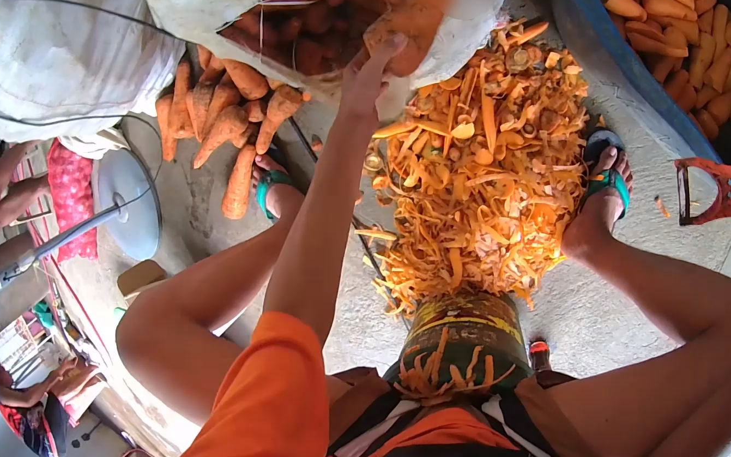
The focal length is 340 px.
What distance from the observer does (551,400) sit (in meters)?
0.327

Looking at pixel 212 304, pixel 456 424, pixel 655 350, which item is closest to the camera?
pixel 456 424

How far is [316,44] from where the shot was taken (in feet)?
1.825

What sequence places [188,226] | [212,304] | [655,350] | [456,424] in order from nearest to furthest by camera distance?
1. [456,424]
2. [212,304]
3. [655,350]
4. [188,226]

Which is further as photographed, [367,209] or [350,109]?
[367,209]

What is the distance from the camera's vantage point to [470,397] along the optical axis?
1.433 feet

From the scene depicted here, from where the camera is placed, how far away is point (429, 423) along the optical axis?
0.369 meters

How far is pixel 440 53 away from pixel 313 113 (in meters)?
0.309

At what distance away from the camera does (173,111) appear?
2.383ft

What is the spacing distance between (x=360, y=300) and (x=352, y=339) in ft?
0.441

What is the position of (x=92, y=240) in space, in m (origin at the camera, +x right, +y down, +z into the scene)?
(-1.180, 0.032, 1.102)

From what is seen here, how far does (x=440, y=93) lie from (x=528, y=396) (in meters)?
0.525

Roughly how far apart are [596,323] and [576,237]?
0.280m

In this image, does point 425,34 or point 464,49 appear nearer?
point 425,34

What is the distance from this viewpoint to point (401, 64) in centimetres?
38.0

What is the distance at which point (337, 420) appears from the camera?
15.10 inches

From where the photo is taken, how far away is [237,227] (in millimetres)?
867

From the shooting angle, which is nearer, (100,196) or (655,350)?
(655,350)

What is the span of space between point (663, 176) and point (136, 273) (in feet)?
4.418

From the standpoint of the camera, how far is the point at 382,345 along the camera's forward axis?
851 mm

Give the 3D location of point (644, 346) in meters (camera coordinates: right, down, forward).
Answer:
(0.726, 0.298, 0.611)

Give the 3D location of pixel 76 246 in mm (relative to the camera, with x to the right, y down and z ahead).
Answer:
(-1220, 56, 1025)

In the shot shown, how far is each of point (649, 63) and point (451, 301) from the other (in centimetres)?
61.6
